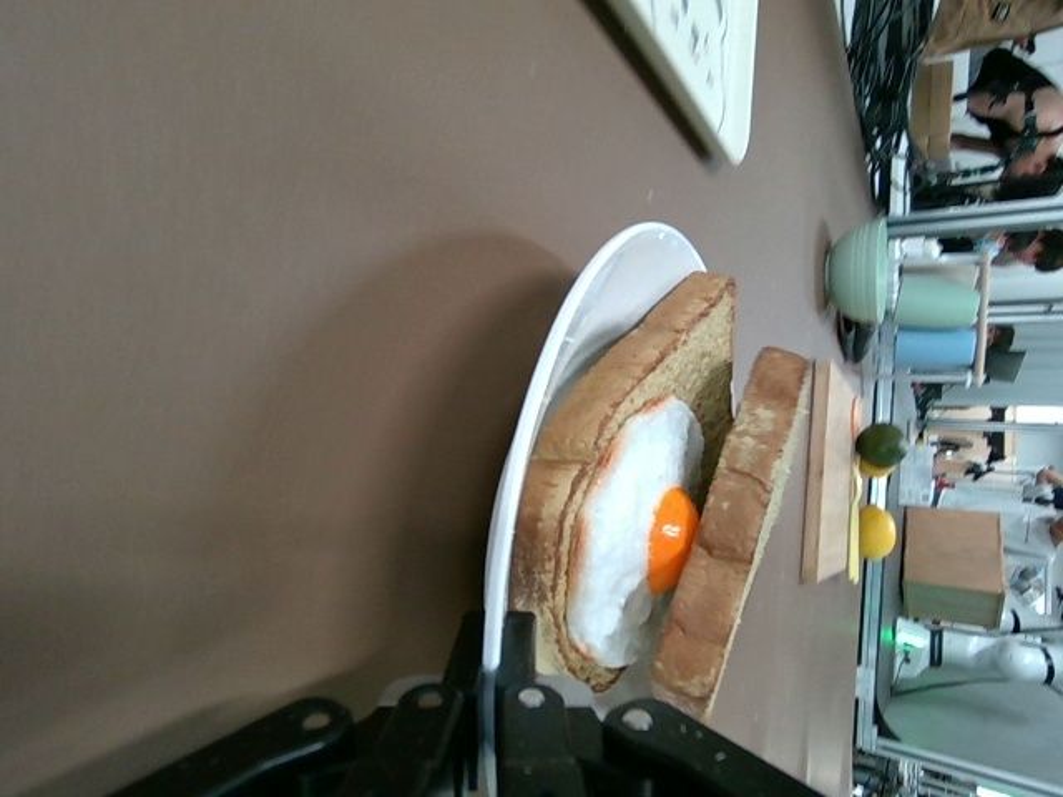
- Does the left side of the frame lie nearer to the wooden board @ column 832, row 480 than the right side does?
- no
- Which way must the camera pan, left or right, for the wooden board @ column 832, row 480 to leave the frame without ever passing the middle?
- left
